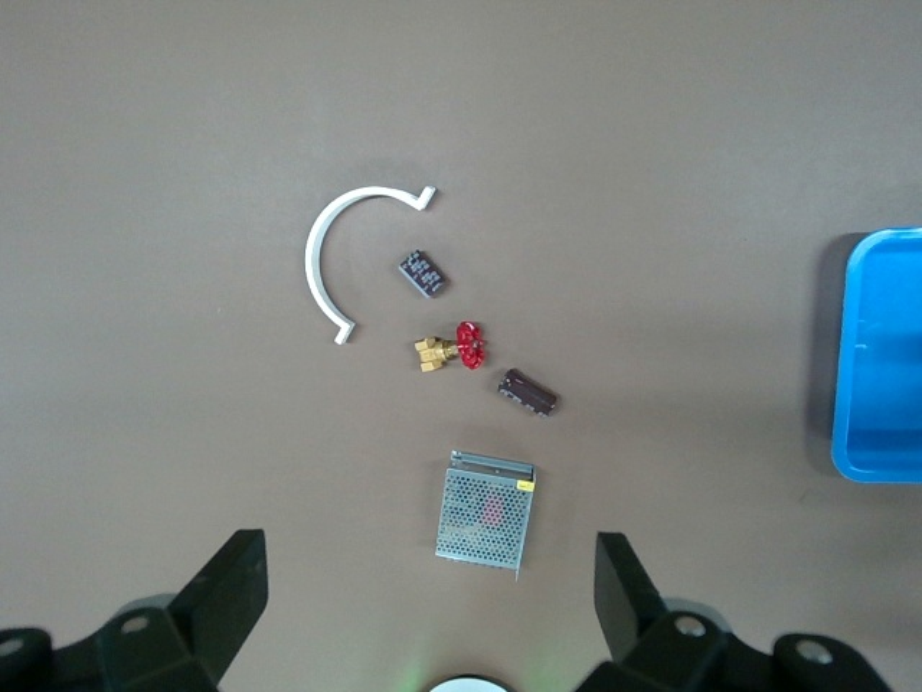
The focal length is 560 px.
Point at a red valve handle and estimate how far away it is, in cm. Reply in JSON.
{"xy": [471, 352], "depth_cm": 59.2}
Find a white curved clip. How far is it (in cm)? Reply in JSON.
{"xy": [314, 238], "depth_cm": 60.9}
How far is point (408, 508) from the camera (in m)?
0.678
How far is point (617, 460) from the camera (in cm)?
64.2
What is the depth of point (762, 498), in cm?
63.4
